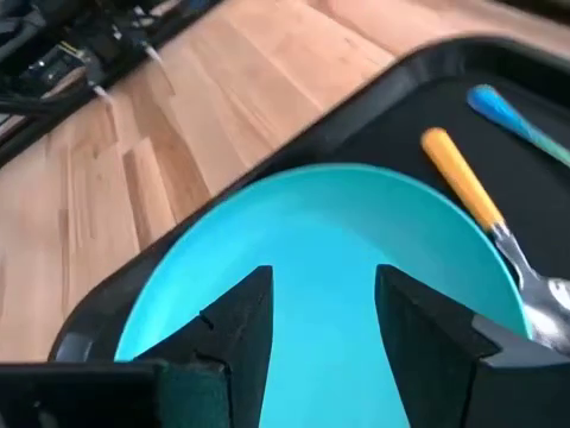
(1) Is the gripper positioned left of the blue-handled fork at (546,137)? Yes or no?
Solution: Yes.
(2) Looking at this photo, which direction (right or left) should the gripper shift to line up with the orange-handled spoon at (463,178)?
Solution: right
